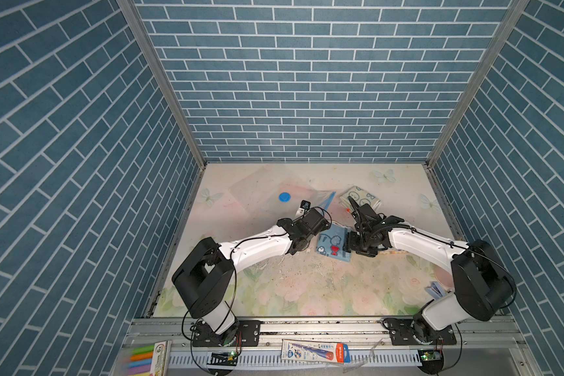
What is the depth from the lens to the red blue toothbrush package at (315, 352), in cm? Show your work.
Actual size: about 20.4 cm
Opposite edges: (281, 349), (349, 354)
Size in pixels = sqrt((349 - 281)^2 + (354 - 349)^2) = 68 px
Focal length: about 240 px
Distance from the camera = focal length * actual size / size in pixels = 240 * 20.4 / 68 = 72.0 cm
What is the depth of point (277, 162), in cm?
126.3
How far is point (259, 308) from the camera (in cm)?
80.4
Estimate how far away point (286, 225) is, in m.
0.63
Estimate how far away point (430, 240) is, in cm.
54.3
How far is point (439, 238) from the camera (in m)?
0.54
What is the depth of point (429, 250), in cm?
53.1
